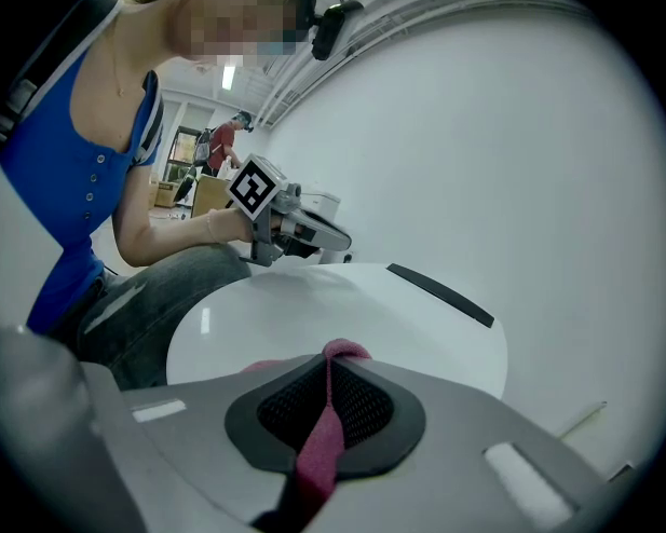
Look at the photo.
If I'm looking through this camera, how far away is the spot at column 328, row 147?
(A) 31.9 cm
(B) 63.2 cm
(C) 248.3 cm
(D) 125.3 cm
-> (D)
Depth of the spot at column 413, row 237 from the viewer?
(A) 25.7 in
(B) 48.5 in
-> (A)
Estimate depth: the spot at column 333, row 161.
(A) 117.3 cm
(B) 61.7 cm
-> (A)
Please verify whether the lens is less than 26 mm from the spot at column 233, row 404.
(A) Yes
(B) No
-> (B)
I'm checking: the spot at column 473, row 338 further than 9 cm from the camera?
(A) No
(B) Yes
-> (B)
